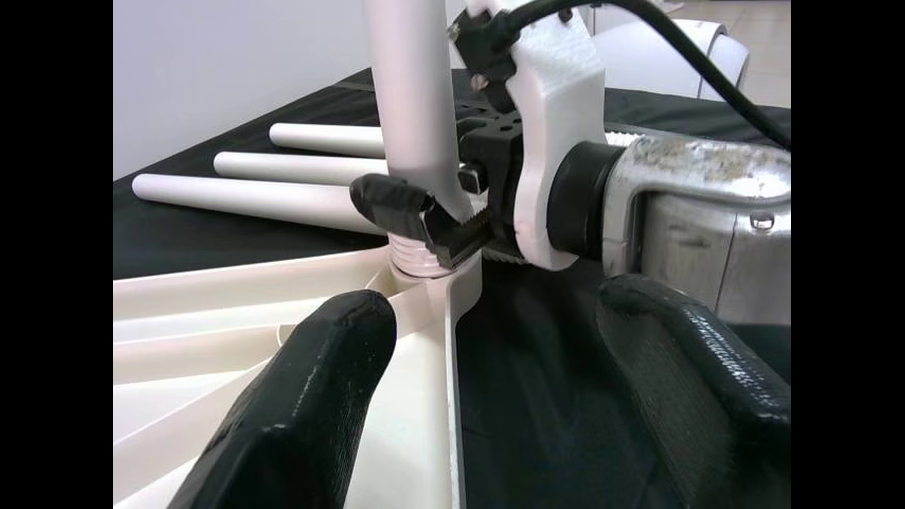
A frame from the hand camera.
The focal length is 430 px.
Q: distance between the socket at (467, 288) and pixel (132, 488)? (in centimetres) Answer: Approximately 17.2 cm
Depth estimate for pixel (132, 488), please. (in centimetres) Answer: Approximately 17.8 cm
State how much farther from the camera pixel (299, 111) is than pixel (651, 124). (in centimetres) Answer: Approximately 15.8 cm
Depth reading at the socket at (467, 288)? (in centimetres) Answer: Approximately 23.7 cm
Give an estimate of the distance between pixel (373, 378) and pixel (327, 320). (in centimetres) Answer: Approximately 2.0 cm
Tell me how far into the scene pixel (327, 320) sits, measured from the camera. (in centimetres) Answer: Approximately 7.7 cm
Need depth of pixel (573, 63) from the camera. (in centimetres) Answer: Approximately 15.6 cm
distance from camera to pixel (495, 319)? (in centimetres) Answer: Approximately 24.2 cm
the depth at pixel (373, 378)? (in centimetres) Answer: Approximately 9.0 cm
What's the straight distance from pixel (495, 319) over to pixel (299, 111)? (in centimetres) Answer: Approximately 47.2 cm
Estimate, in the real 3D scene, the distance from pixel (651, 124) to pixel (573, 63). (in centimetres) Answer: Approximately 30.5 cm
